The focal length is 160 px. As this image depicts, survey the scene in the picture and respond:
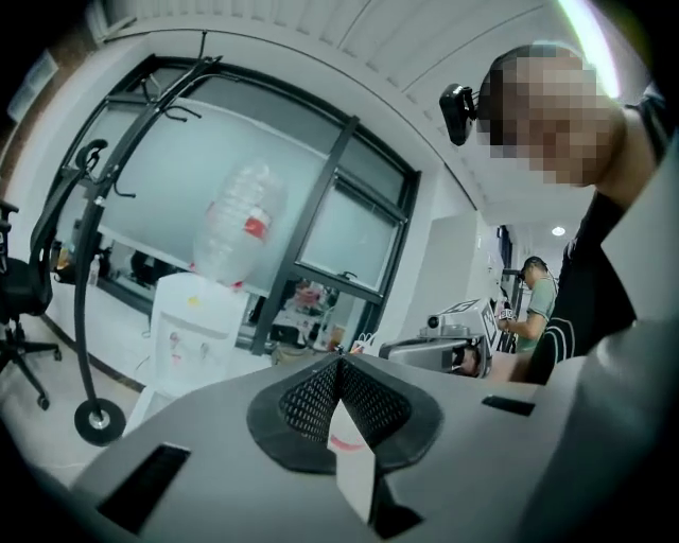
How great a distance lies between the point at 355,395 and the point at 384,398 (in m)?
0.027

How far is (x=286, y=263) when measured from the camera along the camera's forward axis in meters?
1.080

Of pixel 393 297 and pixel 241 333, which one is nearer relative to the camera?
pixel 241 333

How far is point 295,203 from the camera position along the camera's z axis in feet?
3.721

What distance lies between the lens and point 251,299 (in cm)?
105.2

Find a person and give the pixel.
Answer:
[535, 302]

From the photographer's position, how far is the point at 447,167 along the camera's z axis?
1.429m

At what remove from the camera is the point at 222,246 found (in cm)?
46.2

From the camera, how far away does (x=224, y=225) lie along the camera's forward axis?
0.454 m

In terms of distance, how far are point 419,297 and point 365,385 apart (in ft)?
4.174

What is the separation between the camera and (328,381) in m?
0.088

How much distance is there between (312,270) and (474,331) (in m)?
1.073

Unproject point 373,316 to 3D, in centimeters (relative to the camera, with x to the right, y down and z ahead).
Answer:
(32.3, 40.9, 144.5)

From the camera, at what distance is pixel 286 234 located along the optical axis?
3.673 ft

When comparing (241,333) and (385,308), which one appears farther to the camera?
(385,308)

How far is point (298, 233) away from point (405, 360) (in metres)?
1.090

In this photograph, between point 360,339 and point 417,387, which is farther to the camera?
point 360,339

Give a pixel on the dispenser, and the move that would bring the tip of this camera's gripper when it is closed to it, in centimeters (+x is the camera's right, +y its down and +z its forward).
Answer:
[196,329], offset (-46.2, 12.7, 28.6)

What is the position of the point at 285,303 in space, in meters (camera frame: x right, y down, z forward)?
(-0.402, 0.235, 1.162)
